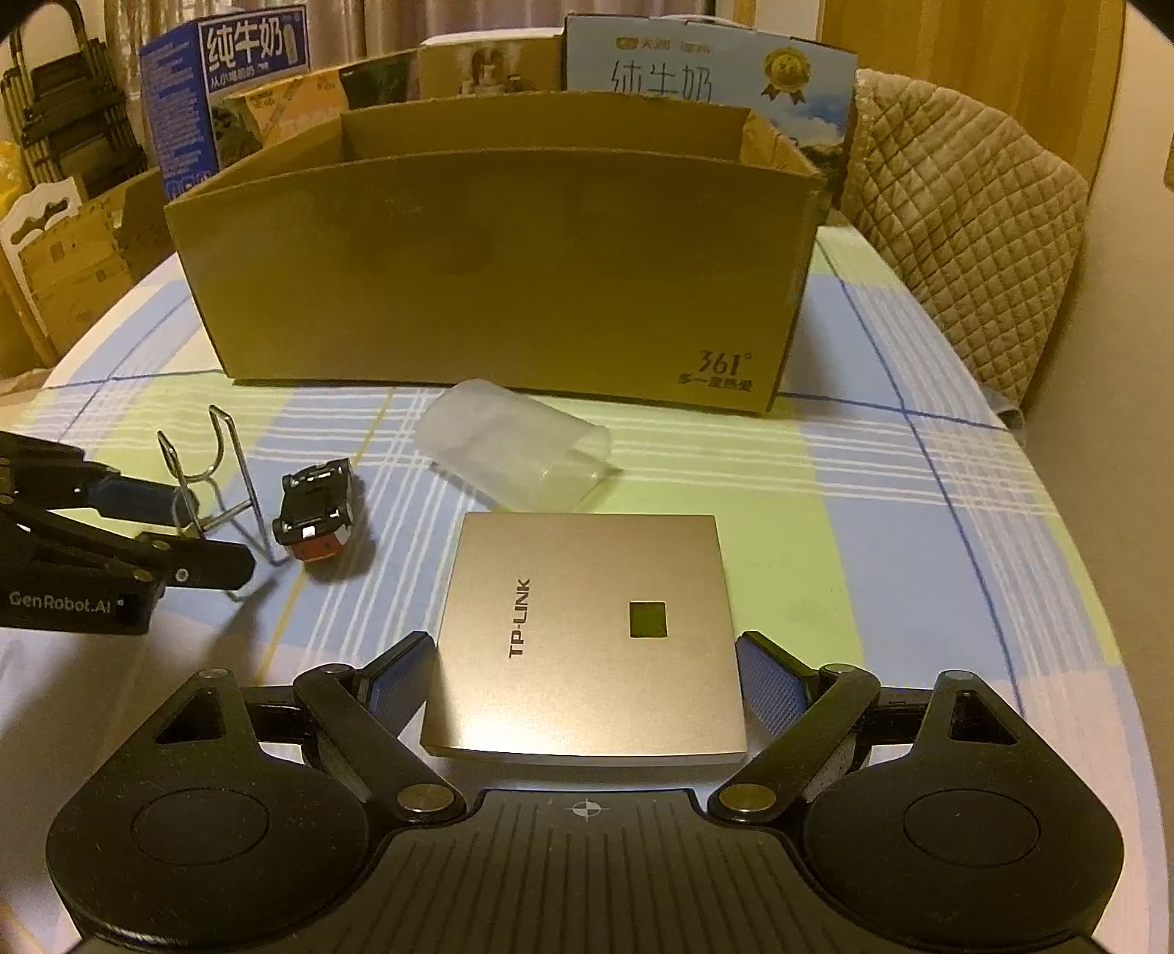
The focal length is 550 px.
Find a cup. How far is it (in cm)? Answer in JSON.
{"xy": [514, 456], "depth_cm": 21.9}
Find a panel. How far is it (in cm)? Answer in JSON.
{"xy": [588, 632], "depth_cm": 13.9}
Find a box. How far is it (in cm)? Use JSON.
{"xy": [500, 272], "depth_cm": 22.6}
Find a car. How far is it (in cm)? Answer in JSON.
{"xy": [316, 511], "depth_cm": 19.8}
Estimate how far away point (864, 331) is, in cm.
33.8
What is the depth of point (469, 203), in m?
0.20
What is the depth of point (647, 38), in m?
0.34
